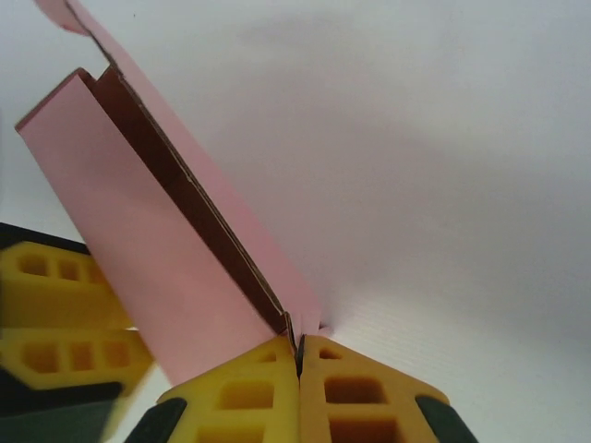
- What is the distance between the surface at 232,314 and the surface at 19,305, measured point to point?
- 6.3 cm
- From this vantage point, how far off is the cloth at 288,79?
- not visible
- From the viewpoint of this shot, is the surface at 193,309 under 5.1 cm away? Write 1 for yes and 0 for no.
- 0
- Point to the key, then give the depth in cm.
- not in the image
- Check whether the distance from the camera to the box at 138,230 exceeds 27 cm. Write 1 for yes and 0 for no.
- 0
